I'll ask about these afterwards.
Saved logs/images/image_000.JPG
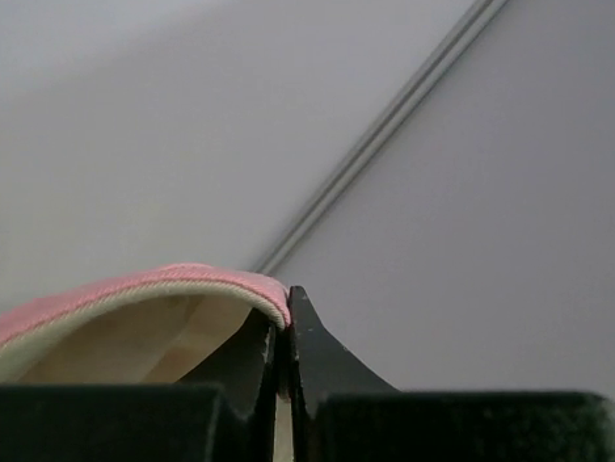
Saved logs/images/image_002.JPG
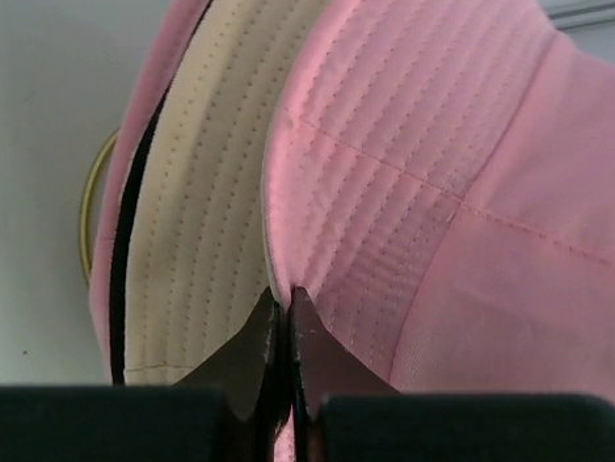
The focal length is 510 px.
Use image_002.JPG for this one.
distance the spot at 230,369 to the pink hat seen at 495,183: 14 centimetres.
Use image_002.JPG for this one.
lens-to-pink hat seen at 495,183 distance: 19 centimetres.
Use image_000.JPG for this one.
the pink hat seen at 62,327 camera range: 11 centimetres.
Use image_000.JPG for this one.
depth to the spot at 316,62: 64 centimetres.
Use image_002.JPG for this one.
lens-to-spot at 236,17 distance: 14 centimetres.
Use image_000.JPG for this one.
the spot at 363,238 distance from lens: 84 centimetres.
